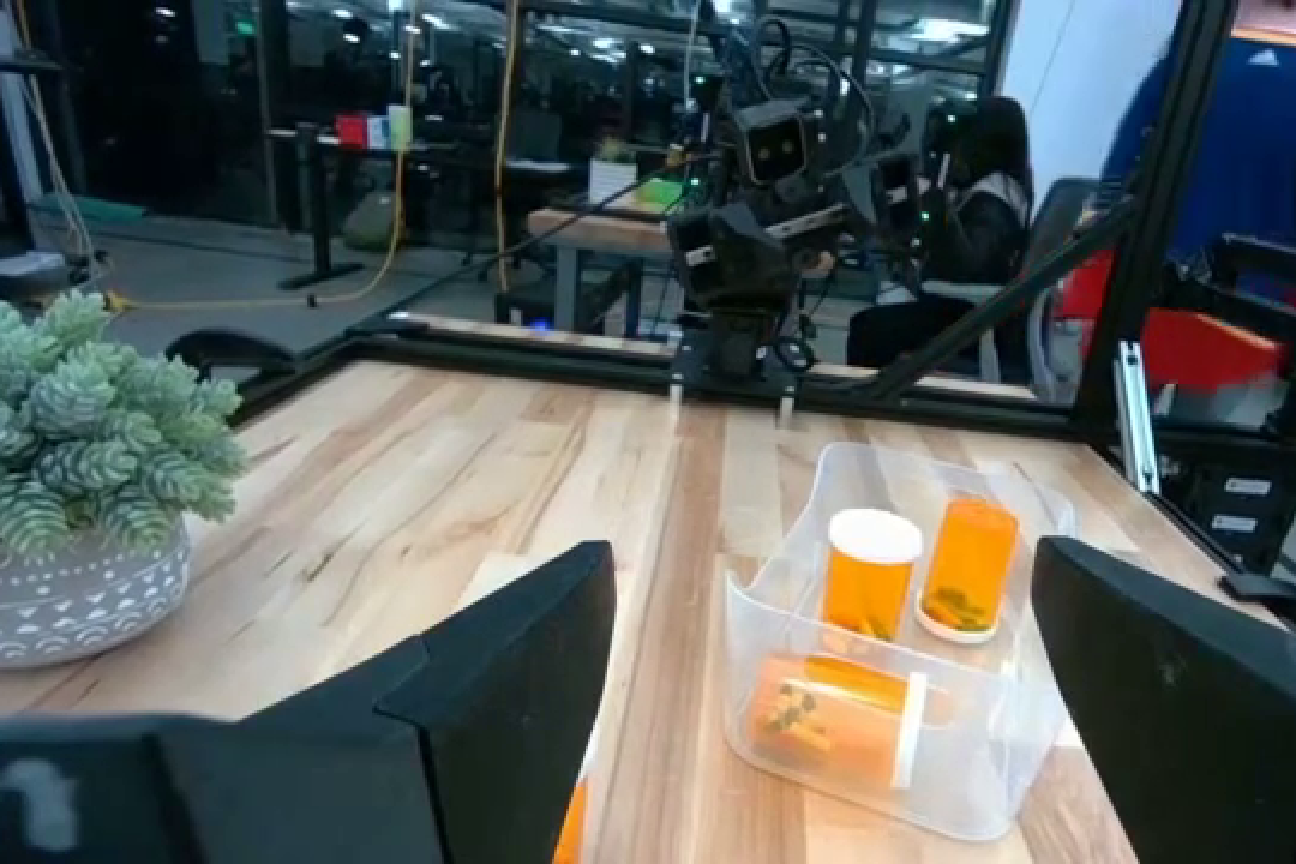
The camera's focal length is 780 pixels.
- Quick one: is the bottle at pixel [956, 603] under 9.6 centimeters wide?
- yes
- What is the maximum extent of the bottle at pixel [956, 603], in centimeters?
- 8.0 centimeters
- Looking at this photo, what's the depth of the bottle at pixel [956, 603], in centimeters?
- 42.8 centimeters
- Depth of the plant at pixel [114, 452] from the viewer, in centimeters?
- 30.1 centimeters
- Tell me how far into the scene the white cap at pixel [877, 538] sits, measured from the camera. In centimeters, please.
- 38.4 centimeters
